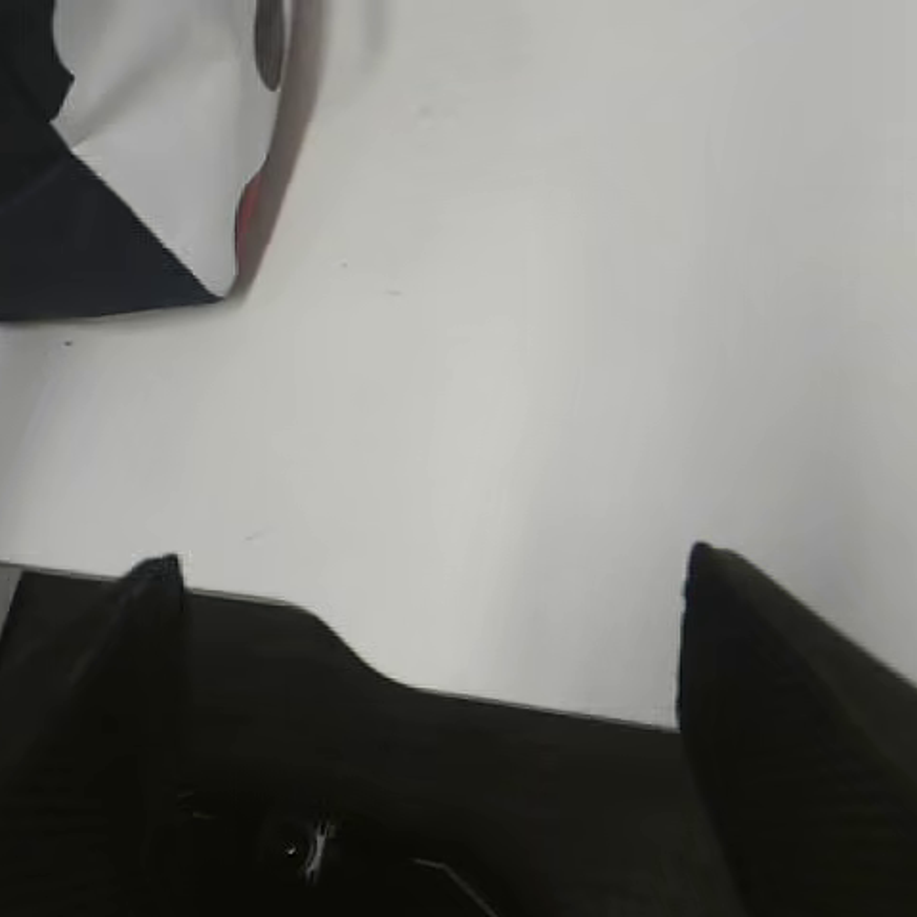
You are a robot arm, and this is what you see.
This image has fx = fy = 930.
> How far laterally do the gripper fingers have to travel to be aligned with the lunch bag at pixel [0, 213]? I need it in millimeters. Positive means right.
-159
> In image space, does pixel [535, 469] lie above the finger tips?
Yep
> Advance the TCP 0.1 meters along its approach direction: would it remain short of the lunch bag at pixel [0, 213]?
Yep
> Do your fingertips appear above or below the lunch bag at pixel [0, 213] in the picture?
Below
